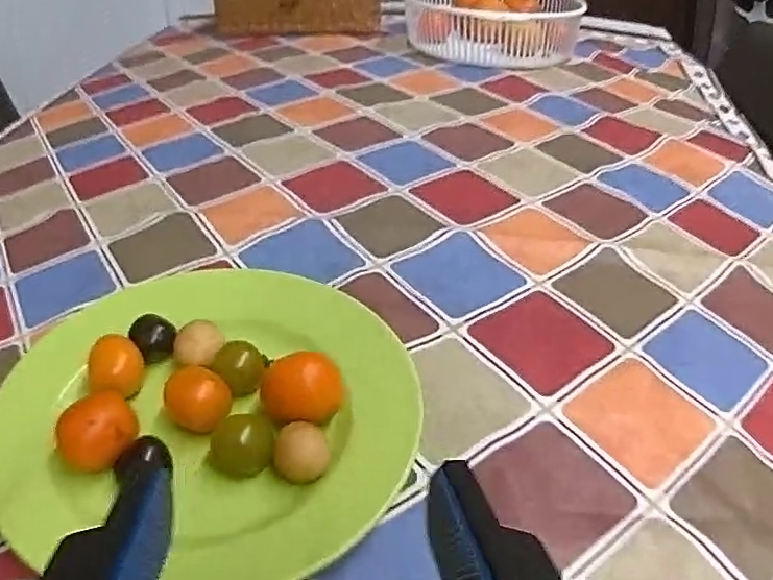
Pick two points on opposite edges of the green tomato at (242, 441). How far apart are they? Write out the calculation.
Real size ≈ 2.9 cm
Edge pixels: (237, 476), (247, 414)
Apparent size = √((247 - 237)² + (476 - 414)²) = 63 px
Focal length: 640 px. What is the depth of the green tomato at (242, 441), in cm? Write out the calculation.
Distance = focal length · real size / apparent size = 640 · 2.9 / 63 = 29.5 cm
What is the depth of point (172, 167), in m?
0.568
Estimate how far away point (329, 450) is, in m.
0.280
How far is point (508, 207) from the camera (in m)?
0.470
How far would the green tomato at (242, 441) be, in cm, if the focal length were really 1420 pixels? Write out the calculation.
Distance = focal length · real size / apparent size = 1420 · 2.9 / 63 = 65.4 cm
